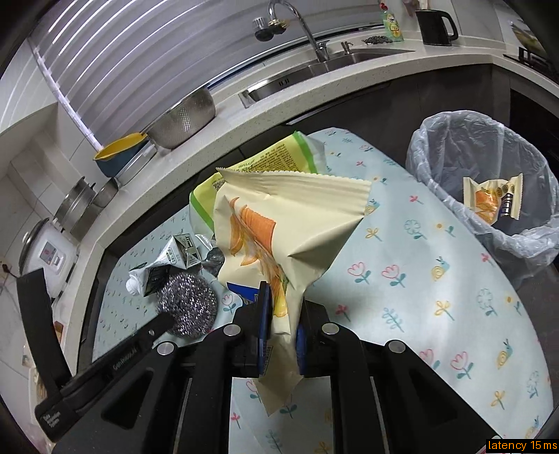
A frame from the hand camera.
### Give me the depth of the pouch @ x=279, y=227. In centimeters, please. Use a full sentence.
Looking through the camera, the pouch @ x=279, y=227 is about 9 cm away.

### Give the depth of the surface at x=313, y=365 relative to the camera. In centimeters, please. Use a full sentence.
The photo places the surface at x=313, y=365 at a depth of 6 cm.

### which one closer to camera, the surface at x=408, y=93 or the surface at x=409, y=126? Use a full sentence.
In the comparison between the surface at x=408, y=93 and the surface at x=409, y=126, the closer to the camera is the surface at x=408, y=93.

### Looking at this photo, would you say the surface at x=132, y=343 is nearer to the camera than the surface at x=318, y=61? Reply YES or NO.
YES

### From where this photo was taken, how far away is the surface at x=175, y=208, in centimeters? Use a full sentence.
The distance from the camera to the surface at x=175, y=208 comes out to 48 cm.

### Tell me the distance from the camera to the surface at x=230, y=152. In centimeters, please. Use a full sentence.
Along the camera's viewing axis, the surface at x=230, y=152 is 44 cm out.

